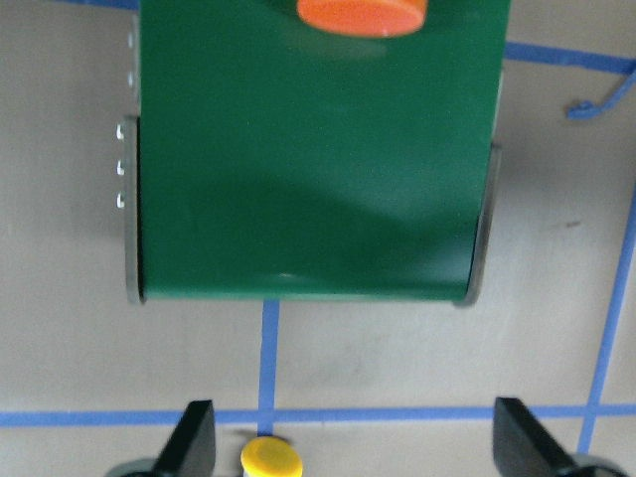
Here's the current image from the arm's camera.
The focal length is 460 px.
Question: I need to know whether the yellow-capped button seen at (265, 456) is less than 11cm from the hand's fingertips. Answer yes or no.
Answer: no

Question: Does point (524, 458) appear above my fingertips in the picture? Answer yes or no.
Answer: no

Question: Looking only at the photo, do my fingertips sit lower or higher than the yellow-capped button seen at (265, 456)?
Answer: higher

